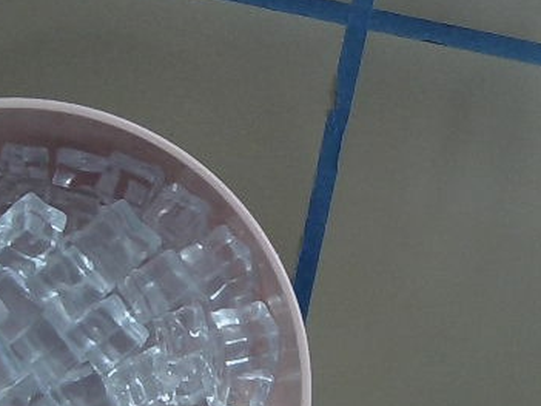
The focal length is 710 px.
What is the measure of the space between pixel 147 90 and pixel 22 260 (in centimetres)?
10.0

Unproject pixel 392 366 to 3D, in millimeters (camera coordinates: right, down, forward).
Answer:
(59, 79, 342)

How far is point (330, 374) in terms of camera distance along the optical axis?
0.342m

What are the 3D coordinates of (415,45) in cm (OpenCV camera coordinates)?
(6.8, -7.4, 33.6)

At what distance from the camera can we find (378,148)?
338 mm

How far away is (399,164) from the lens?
0.338m

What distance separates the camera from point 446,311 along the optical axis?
34.1cm

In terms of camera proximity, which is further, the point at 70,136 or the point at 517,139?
the point at 517,139

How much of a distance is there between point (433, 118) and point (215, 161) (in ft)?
0.346

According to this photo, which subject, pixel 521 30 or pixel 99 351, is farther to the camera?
pixel 521 30

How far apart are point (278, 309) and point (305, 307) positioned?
0.228 ft

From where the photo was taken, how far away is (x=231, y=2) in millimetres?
334

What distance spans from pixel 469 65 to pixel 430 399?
160 millimetres

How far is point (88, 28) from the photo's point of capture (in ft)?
1.097

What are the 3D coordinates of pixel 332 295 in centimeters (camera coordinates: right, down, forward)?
(3.0, 4.4, 34.0)

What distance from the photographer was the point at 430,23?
0.336m

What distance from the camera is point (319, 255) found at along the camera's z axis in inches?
13.36

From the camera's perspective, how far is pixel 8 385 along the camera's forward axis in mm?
285

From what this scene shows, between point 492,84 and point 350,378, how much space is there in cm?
15.6

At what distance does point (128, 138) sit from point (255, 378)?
0.360 feet

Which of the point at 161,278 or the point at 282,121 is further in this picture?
the point at 282,121
